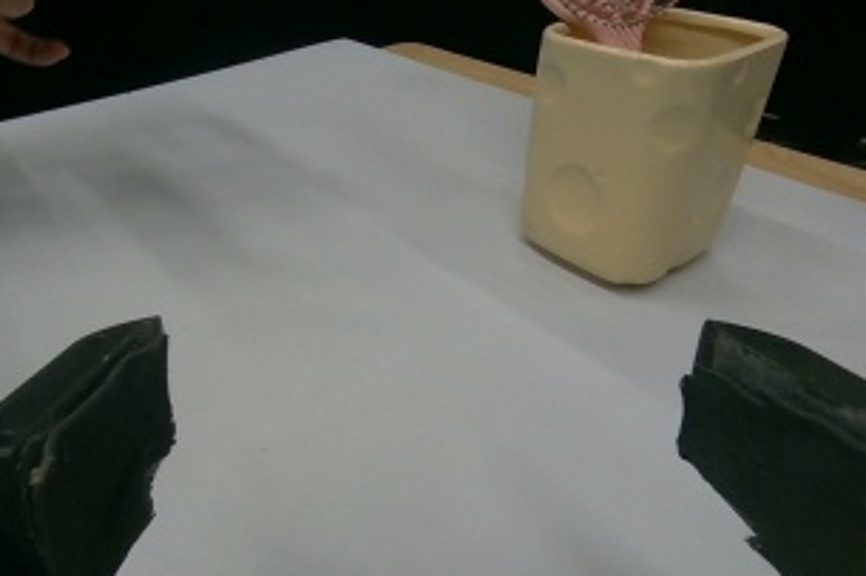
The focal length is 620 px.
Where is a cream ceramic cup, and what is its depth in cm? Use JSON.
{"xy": [645, 120], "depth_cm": 24.7}
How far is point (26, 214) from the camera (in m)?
0.391
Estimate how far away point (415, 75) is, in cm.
57.6
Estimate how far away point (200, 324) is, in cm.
29.5
